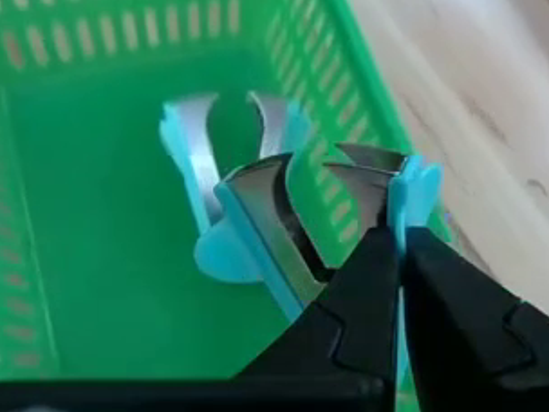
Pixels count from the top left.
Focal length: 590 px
- In this picture, how far from the camera is point x=24, y=73, in millimeters? A rough figure will do.
- 196 mm
- Which is nearer to the camera, would you say: point x=401, y=22 or point x=224, y=0?
- point x=224, y=0
- What distance separates point x=510, y=275 from the camera, in millimeters? A rough figure will do.
- 202 mm
